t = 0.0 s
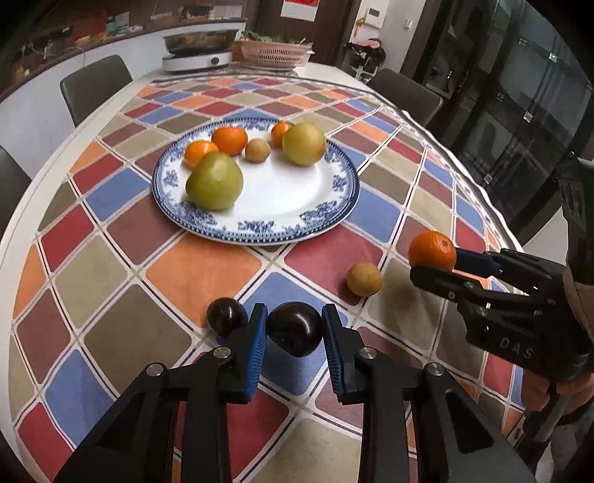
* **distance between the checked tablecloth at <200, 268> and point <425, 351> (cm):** 19
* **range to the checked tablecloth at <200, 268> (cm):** 16
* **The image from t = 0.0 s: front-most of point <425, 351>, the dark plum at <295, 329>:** dark plum at <295, 329>
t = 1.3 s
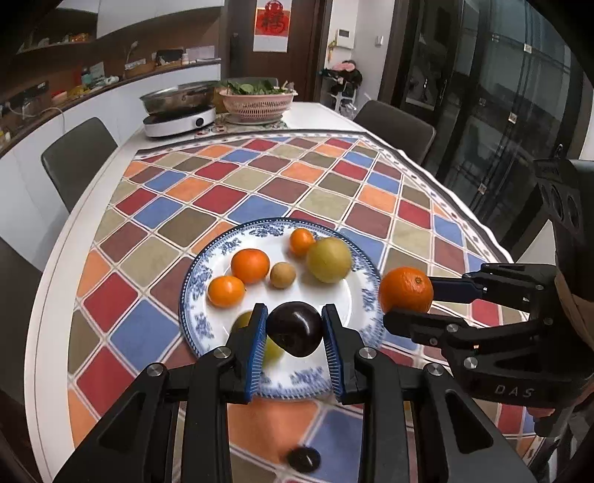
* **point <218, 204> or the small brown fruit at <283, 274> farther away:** point <218, 204>
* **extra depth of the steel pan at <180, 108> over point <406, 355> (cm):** 30
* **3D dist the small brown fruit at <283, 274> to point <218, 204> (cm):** 18
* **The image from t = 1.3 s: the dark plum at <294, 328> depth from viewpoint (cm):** 11
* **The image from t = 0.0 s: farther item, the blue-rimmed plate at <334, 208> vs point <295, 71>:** point <295, 71>
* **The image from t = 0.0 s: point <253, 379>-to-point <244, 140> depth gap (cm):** 15
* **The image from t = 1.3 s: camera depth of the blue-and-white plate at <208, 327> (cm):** 20
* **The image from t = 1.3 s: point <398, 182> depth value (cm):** 45
